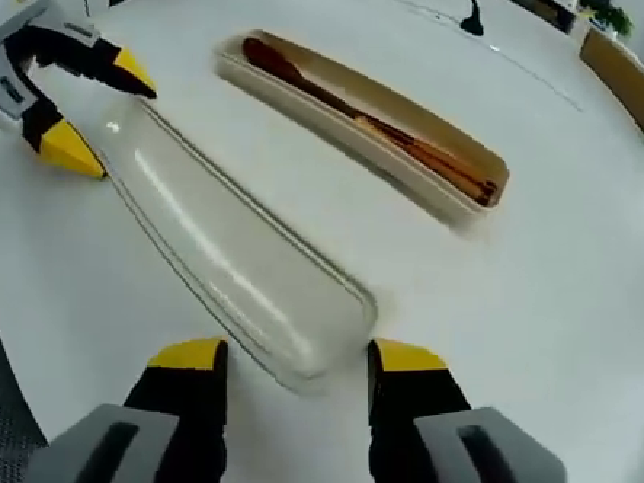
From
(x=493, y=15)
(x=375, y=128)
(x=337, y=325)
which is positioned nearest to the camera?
(x=337, y=325)

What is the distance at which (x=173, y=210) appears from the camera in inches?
6.25

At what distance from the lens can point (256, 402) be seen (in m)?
0.119

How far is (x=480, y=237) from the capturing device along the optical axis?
0.557 ft

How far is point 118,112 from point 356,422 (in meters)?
0.271

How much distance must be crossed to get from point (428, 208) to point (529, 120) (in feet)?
0.625

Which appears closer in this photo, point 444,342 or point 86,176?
point 444,342

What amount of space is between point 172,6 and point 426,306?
19.78 inches

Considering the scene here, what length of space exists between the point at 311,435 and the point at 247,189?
0.434 ft

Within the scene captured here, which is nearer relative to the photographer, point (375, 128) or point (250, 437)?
point (250, 437)

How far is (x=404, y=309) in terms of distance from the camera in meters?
0.145

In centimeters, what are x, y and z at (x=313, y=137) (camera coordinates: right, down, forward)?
(-0.5, -6.7, 19.2)

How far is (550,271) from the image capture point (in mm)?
163

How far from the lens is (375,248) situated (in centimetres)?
15.9

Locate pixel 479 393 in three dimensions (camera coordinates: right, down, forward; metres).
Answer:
(0.080, 0.078, 0.128)

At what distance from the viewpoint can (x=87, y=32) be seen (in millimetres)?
140

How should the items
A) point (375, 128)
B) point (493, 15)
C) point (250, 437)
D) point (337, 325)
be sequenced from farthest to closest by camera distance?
point (493, 15) > point (375, 128) > point (337, 325) > point (250, 437)

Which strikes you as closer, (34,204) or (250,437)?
(250,437)

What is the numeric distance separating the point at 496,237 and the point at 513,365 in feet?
0.257

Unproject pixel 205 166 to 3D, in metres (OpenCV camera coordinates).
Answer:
(-0.071, -0.045, 0.174)

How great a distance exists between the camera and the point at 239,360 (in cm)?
12.7

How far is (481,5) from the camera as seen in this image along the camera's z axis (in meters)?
0.458

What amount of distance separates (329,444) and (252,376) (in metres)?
0.047
